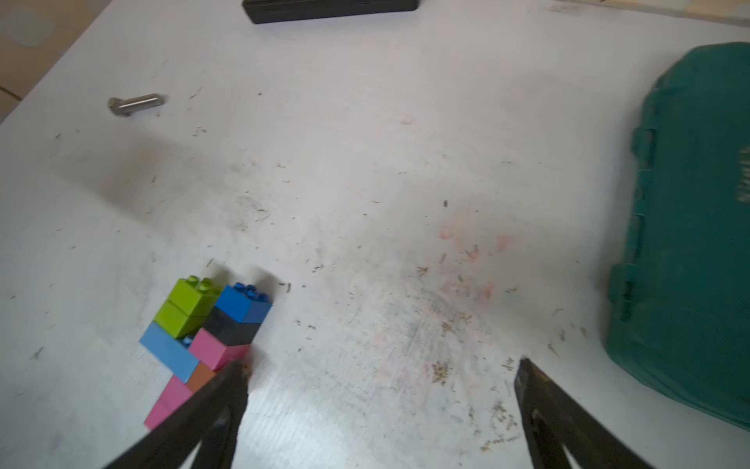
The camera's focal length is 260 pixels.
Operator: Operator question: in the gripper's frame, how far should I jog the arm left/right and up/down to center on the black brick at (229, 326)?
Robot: 5.2 in to the left, then 3.2 in down
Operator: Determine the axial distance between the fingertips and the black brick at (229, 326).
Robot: Roughly 4.0 in
